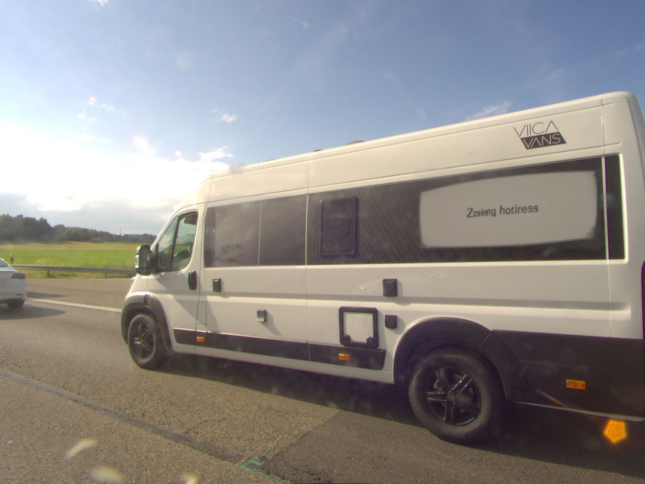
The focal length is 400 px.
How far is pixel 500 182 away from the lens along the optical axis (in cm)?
289

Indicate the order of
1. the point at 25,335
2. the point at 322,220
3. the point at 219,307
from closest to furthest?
the point at 322,220 < the point at 219,307 < the point at 25,335

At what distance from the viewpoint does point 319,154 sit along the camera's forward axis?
3.87 m

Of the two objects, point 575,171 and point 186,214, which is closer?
point 575,171

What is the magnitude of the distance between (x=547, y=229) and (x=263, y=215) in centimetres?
260

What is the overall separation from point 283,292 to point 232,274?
73 cm

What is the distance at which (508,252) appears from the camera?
2.82 meters

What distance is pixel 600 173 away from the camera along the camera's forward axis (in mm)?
2521

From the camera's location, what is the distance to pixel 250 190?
4.32m

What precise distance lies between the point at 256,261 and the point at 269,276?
232 mm

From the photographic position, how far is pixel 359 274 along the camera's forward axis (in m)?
3.49

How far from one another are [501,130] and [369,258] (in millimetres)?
1425

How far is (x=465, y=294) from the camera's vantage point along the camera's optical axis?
2984 mm

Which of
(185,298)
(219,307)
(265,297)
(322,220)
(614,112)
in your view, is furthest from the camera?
(185,298)

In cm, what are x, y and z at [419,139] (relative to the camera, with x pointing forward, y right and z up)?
(337, 83, 84)

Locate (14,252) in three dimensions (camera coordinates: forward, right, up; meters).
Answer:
(27.81, -21.22, -0.71)

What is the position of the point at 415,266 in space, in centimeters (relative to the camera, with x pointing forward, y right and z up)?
(320, 76, -19)

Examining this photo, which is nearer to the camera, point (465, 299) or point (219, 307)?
point (465, 299)

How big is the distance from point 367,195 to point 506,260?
1268mm

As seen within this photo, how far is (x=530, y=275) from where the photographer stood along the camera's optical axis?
274 centimetres

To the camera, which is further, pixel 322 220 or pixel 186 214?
pixel 186 214

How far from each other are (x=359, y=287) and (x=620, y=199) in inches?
77.3

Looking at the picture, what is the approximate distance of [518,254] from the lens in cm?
281
